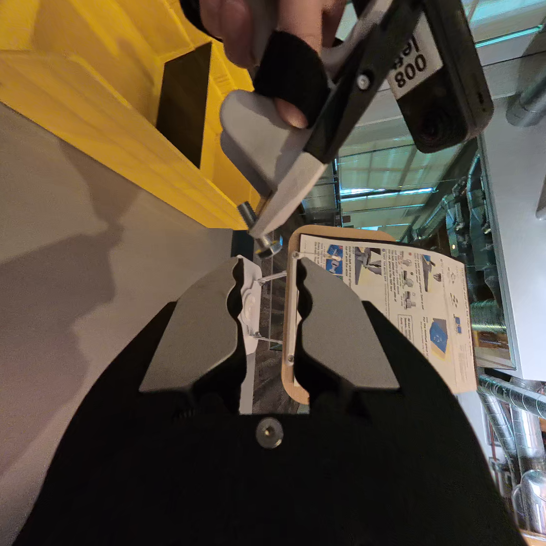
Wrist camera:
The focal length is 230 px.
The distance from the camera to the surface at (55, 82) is 14.0 cm.
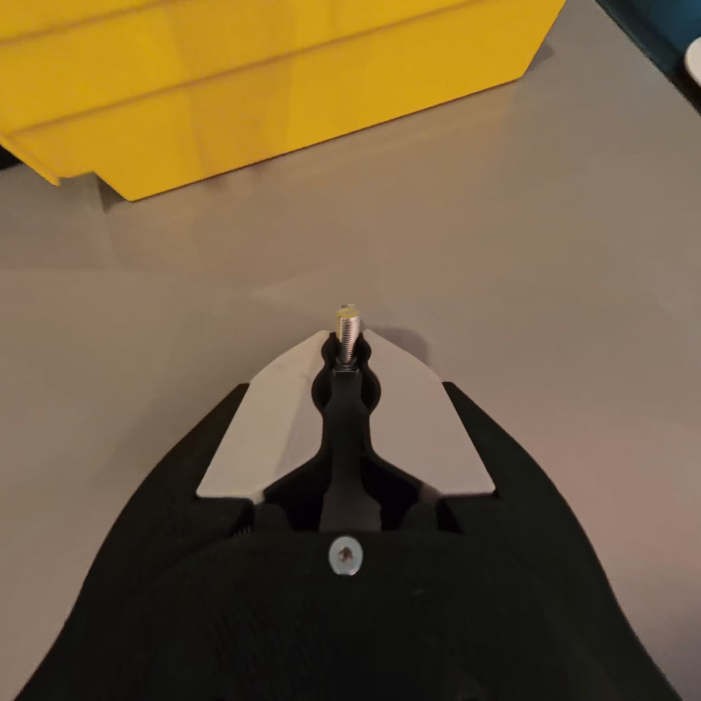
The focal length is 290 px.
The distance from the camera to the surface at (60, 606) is 12.0 cm.
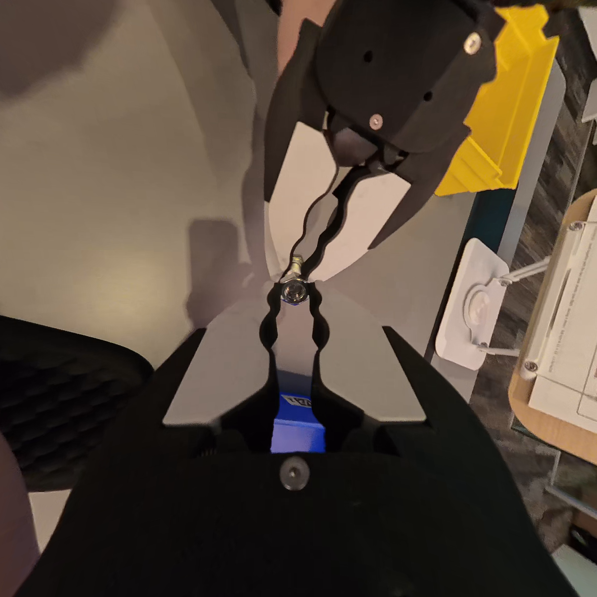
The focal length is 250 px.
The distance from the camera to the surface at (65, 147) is 20.4 cm.
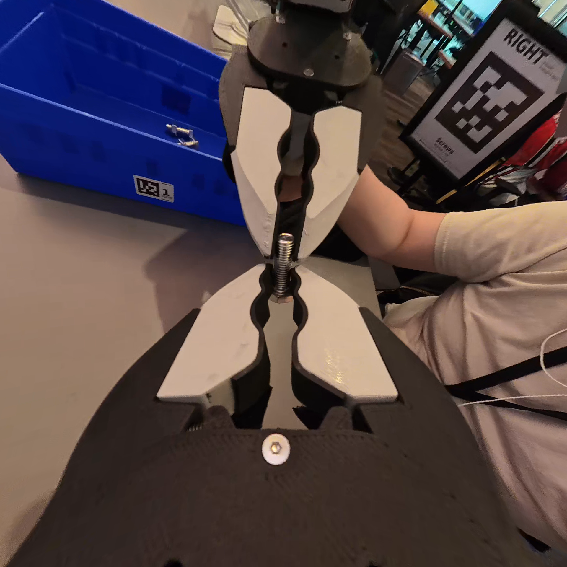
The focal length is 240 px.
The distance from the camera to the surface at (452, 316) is 36.3 cm.
